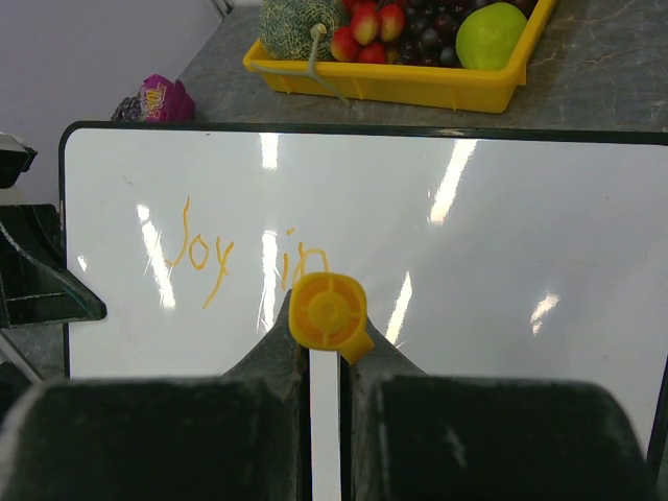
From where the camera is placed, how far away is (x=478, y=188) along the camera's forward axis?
21.5 centimetres

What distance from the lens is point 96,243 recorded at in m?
0.32

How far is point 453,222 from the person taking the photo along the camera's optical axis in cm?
22.2

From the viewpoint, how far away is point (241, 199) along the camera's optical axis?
0.27 meters

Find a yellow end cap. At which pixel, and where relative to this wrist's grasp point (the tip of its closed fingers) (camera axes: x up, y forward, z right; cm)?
(329, 311), offset (0.6, -6.7, 0.2)

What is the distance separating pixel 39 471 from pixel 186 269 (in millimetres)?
277

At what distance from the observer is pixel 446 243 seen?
225 mm

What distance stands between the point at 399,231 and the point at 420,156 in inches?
1.70

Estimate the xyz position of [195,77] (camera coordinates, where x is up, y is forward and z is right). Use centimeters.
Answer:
(31.3, 73.1, -24.6)

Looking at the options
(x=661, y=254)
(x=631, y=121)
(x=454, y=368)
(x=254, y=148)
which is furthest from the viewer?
(x=631, y=121)

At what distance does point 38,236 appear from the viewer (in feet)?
1.11

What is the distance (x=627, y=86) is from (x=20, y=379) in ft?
2.52

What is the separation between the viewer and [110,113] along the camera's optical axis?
74.6 centimetres

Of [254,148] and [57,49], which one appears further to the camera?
[57,49]

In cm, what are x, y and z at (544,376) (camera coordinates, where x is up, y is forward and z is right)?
(-6.6, 21.4, 11.2)

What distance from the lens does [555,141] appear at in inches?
7.89

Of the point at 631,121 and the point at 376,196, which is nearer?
the point at 376,196

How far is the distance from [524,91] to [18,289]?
0.52 m
